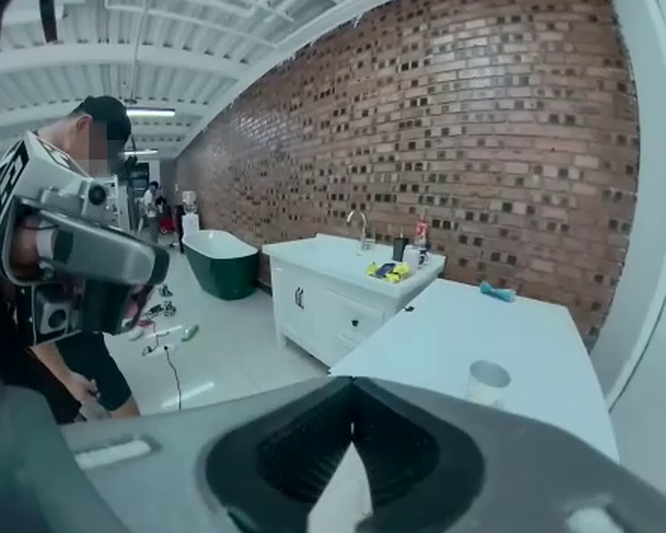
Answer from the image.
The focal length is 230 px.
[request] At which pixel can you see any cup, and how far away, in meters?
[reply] (485, 378), 0.3 m
